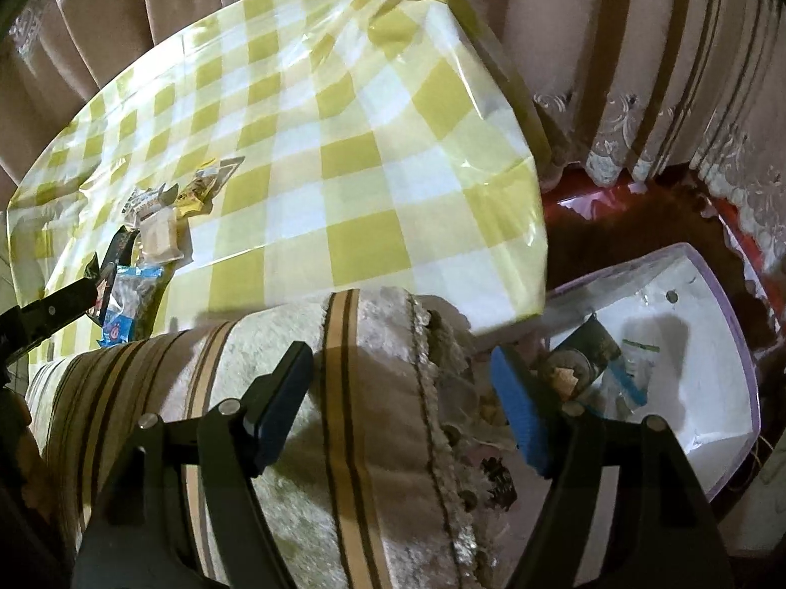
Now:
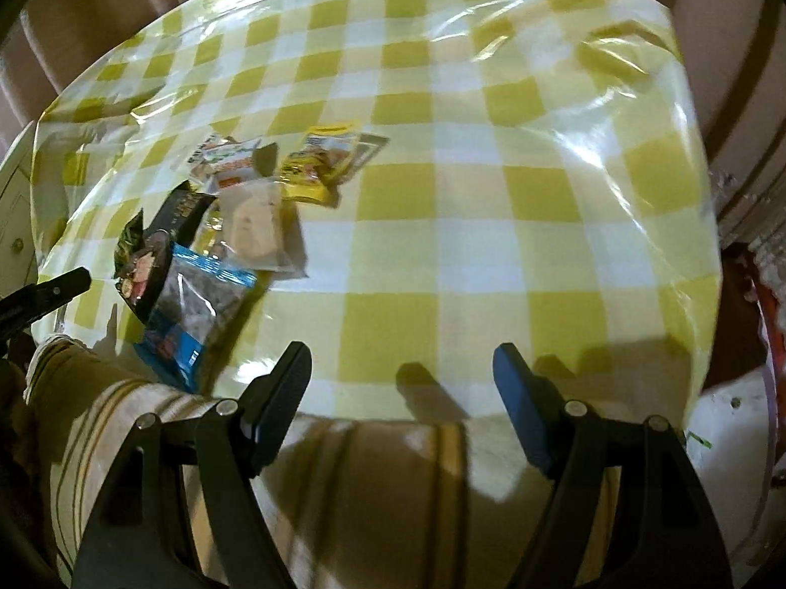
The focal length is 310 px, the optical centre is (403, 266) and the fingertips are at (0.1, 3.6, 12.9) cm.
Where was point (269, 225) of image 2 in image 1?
[167, 233]
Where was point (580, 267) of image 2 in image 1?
[373, 196]
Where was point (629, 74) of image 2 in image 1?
[406, 34]
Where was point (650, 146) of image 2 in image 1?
[428, 81]
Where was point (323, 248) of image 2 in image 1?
[201, 240]
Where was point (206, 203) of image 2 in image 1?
[134, 235]
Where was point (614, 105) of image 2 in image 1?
[399, 64]
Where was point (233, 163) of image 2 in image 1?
[147, 203]
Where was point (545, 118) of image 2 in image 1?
[356, 99]
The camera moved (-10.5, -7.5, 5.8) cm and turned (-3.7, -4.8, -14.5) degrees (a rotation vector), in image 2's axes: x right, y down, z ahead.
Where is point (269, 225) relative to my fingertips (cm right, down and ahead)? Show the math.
Match in image 1: (167, 233)
Lens distortion: too large to triangulate
Estimated depth: about 19.3 cm
Right of the camera: about -9.0 cm
Down from the camera: about -2.8 cm
Offset = (right, down, depth) - fingertips = (-9.0, -2.8, 19.3) - (0.1, 3.6, 12.9) = (-9.1, -6.4, 6.4) cm
Between the fingers? no
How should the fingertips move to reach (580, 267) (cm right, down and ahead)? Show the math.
Match in image 1: (373, 196)
Lens distortion: too large to triangulate
Estimated depth: about 18.6 cm
Right of the camera: about 12.0 cm
Down from the camera: about 0.0 cm
Offset = (right, down, depth) - fingertips = (12.0, 0.0, 18.6) - (0.1, 3.6, 12.9) = (11.9, -3.6, 5.7) cm
Between the fingers? no
